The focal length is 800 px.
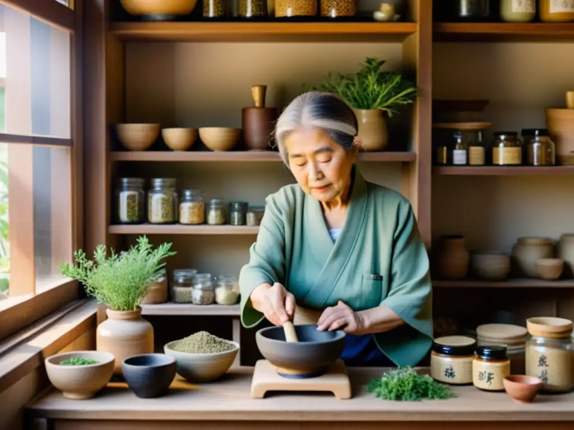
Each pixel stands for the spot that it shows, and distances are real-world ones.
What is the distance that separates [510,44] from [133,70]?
1.74 meters

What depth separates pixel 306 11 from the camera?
3.23 meters

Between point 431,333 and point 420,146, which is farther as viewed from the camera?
point 420,146

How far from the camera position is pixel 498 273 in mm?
3438

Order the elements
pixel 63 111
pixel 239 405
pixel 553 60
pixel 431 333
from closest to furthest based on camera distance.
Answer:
pixel 239 405, pixel 431 333, pixel 63 111, pixel 553 60

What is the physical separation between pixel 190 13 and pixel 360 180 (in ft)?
4.32

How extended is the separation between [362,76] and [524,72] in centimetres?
85

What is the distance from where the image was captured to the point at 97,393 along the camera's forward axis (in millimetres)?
2111

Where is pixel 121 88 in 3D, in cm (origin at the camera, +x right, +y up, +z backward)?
(-74, 57, -357)

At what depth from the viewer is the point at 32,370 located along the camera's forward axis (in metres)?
2.14

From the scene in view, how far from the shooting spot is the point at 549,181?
3.75 metres

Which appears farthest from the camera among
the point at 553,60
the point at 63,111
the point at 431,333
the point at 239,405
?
the point at 553,60

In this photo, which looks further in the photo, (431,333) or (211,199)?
(211,199)

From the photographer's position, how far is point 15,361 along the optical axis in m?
2.08

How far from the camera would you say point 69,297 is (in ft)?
10.2

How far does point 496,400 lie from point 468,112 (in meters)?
1.69

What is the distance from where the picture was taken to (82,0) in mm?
3227

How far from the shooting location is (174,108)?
12.0 ft

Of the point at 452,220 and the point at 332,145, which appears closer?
the point at 332,145

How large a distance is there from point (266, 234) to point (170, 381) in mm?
628

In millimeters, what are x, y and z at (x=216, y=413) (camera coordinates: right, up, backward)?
(-178, -498, -1996)

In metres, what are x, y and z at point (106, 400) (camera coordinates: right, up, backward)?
(-0.47, -0.48, -2.06)

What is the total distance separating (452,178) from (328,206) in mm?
1326
